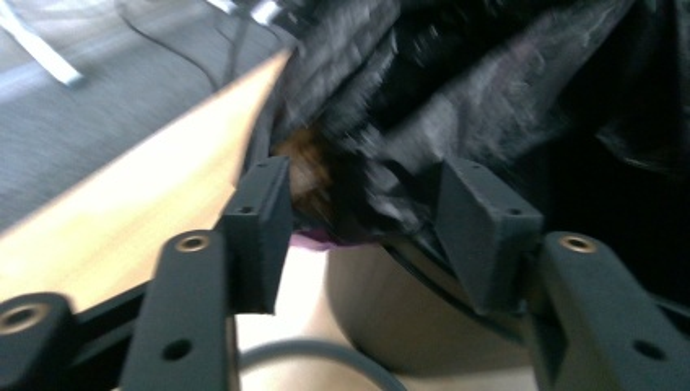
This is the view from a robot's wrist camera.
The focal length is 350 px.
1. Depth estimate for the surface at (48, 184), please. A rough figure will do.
109 centimetres
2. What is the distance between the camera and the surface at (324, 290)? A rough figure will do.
37 centimetres
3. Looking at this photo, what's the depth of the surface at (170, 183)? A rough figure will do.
42 centimetres
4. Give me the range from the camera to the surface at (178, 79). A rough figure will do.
142 centimetres
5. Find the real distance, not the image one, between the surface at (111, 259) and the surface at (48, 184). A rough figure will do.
101 centimetres
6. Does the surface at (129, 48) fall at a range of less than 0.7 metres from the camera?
no
